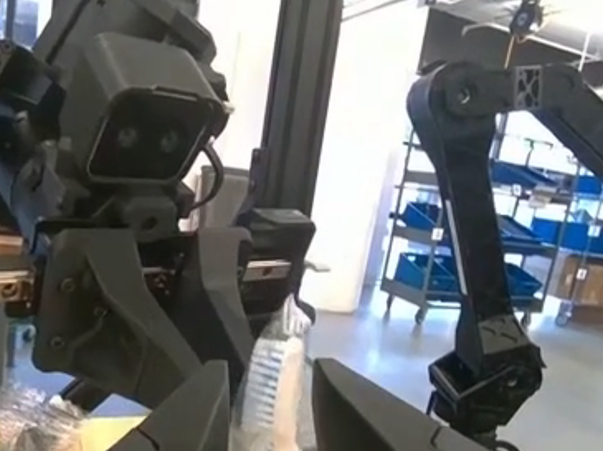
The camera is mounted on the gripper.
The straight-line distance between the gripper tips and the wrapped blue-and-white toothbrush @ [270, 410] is 2.4 cm.
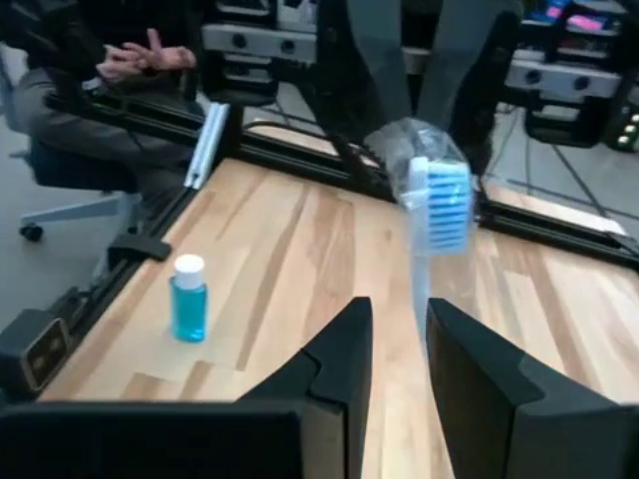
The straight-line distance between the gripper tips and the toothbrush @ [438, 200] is 3.2 cm.
